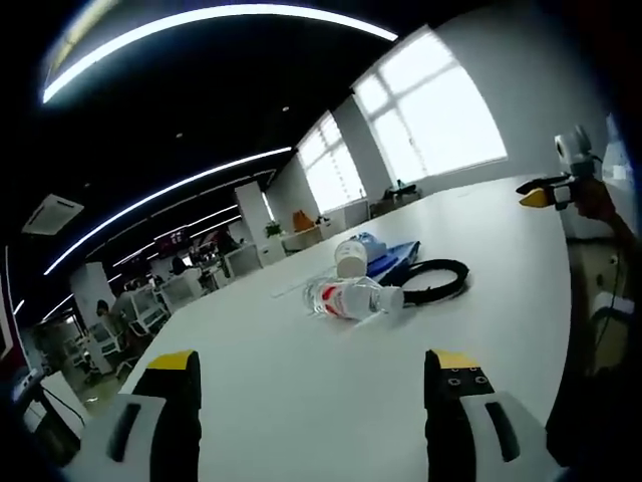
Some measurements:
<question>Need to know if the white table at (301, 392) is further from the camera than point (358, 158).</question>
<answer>no</answer>
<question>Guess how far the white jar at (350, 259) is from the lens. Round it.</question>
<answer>15 inches from the camera.</answer>
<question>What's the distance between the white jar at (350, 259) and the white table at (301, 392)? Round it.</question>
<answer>Approximately 10 inches.</answer>
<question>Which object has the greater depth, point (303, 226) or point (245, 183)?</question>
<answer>It's point (245, 183).</answer>
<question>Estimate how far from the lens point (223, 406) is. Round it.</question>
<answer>It's about 8 inches away.</answer>
